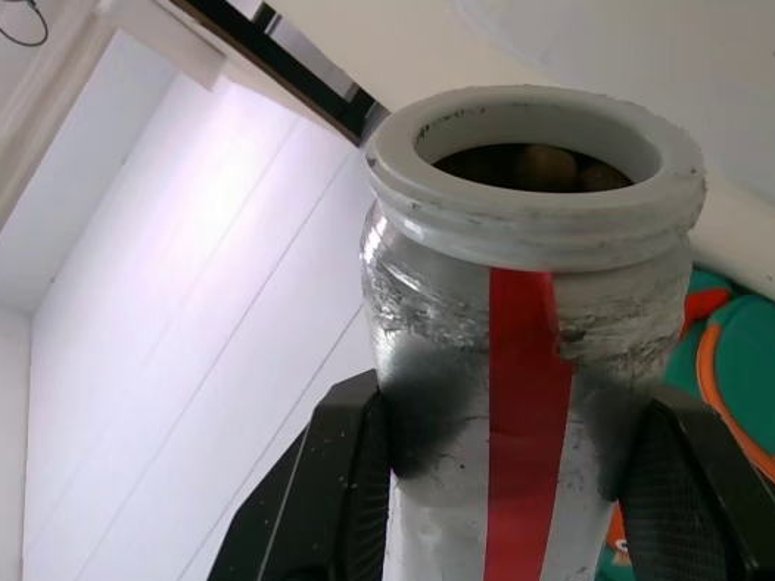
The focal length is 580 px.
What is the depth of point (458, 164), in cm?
8.1
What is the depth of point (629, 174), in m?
0.077
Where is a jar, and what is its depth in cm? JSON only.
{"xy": [526, 308], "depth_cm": 6.4}
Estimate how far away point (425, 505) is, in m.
0.091
